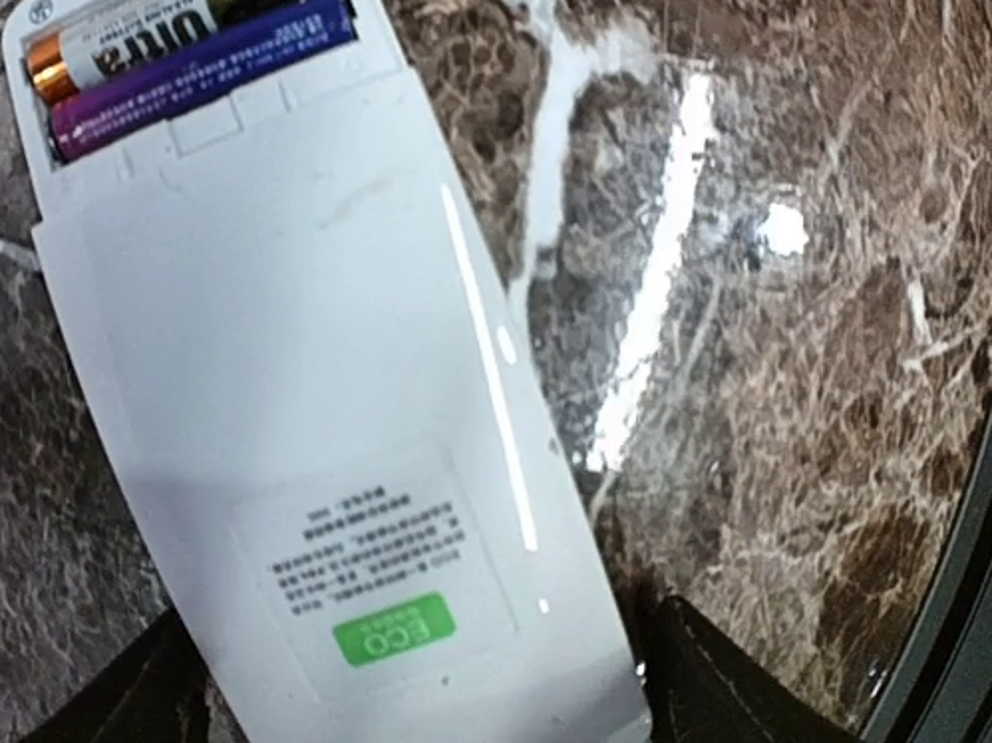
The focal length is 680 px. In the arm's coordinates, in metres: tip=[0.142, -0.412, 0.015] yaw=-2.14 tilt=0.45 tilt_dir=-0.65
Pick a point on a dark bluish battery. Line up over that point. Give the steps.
Dark bluish battery: at (179, 84)
Spot straight below the gripper: (429, 642)
Gap right in the image: about -0.032 m
Gap up in the image: about 0.079 m
Image right, in the arm's axes = (cos(yaw), sin(yaw)) = (cos(-2.14), sin(-2.14)) = (-0.539, -0.842)
Image up, in the arm's axes = (-sin(yaw), cos(yaw)) = (0.842, -0.539)
Move = gap right * image right + gap up * image up = -0.032 * (-0.539, -0.842) + 0.079 * (0.842, -0.539) = (0.084, -0.016) m
New position = tip + move = (0.142, -0.412) + (0.084, -0.016) = (0.226, -0.428) m
Length of the move = sqrt(0.084^2 + (-0.016)^2) = 0.086 m
Already lined up (within 0.02 m)? 0.086 >= 0.02, so no
